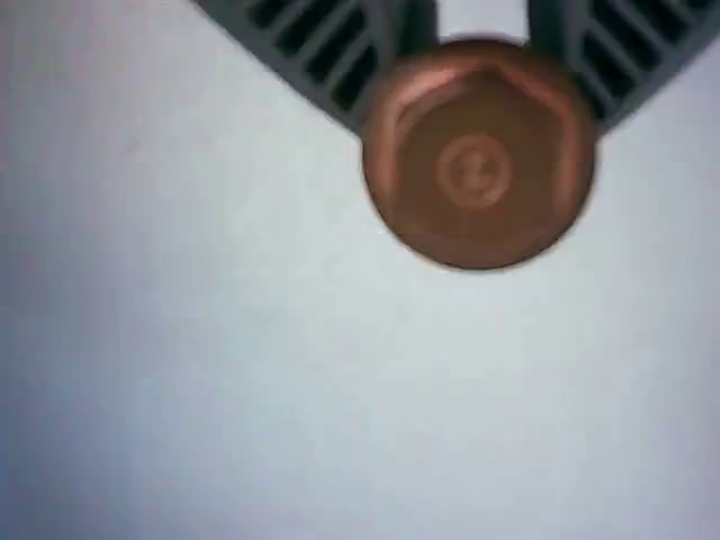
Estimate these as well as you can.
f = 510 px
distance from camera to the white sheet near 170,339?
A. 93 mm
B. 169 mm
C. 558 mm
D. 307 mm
D
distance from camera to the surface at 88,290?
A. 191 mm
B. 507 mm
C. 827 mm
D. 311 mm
D
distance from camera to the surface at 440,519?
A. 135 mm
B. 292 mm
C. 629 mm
B
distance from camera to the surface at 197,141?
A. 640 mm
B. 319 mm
B
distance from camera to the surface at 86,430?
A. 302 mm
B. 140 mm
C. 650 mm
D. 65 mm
A
